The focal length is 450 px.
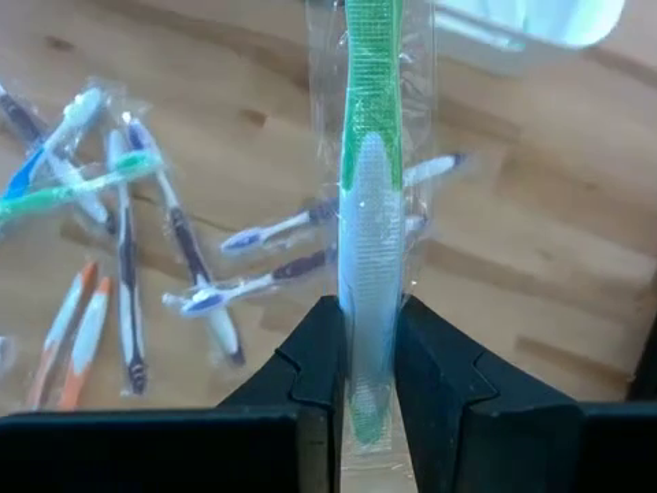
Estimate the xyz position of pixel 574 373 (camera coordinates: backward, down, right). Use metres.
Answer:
(-0.335, 0.096, 0.187)

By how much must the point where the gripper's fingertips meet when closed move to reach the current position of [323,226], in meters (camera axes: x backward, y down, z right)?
(-0.212, -0.032, -0.015)

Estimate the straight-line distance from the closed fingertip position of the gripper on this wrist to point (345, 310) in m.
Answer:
0.009

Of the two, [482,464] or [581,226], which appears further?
[581,226]

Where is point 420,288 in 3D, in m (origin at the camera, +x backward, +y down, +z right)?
(-0.328, 0.031, 0.068)

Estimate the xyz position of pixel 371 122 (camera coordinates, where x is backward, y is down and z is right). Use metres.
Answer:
(-0.094, -0.026, 0.009)

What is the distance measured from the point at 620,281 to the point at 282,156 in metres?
0.27

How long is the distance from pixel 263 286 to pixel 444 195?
0.15 meters

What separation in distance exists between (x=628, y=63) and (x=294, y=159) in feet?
0.84

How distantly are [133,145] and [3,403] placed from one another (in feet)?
0.69

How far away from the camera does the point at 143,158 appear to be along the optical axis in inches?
12.29

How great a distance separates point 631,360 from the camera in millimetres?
335

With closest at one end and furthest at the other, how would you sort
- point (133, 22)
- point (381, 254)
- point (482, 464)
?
point (482, 464), point (381, 254), point (133, 22)

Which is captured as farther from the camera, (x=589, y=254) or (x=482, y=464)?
(x=589, y=254)

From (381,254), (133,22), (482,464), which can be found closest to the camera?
(482,464)

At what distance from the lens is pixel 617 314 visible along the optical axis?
333mm

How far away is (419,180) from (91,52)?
0.25m

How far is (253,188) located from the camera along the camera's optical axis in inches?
12.64

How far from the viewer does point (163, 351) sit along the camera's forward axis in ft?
1.07

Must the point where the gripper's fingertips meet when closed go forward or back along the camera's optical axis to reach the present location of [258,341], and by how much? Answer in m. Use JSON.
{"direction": "forward", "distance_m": 0.218}

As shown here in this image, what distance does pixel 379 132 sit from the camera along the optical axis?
0.312 ft

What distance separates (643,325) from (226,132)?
0.34 meters

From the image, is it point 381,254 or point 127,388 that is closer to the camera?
point 381,254

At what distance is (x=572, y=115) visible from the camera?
1.058 feet

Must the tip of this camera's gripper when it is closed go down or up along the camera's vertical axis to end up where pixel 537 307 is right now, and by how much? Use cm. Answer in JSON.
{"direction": "down", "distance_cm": 2.8}

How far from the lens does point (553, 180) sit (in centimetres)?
32.5

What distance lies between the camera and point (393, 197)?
0.10 meters
